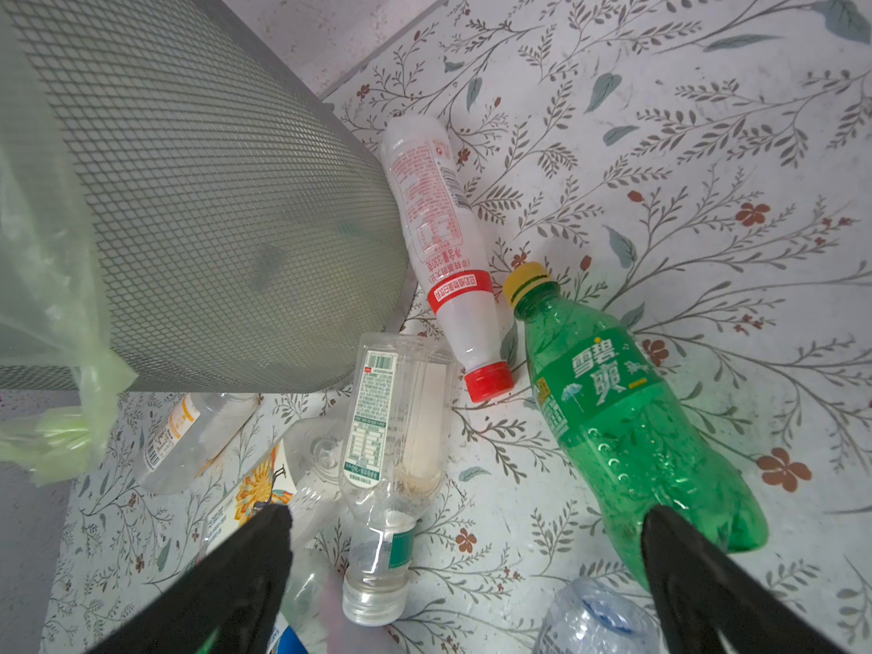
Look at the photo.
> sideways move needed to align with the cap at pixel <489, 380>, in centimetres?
1.5 centimetres to the right
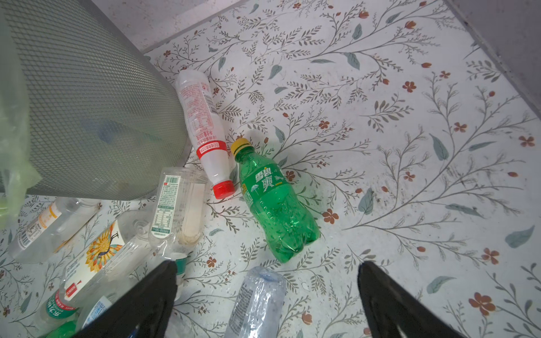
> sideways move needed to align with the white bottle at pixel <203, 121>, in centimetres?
9.3 centimetres to the left
